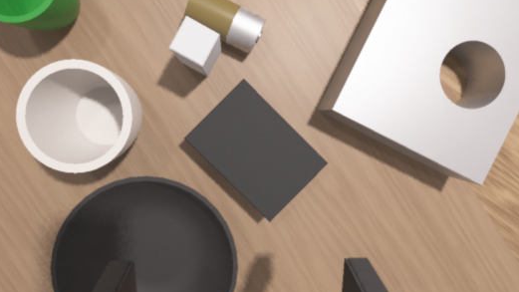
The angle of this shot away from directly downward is 8 degrees.
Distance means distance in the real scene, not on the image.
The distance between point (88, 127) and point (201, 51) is 4 inches.
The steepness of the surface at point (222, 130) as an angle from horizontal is 0 degrees.
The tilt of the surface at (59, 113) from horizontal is 79 degrees.
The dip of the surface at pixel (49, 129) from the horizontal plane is 84 degrees.
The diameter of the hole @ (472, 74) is 2 inches.
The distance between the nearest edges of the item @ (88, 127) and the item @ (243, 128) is 1 inch.
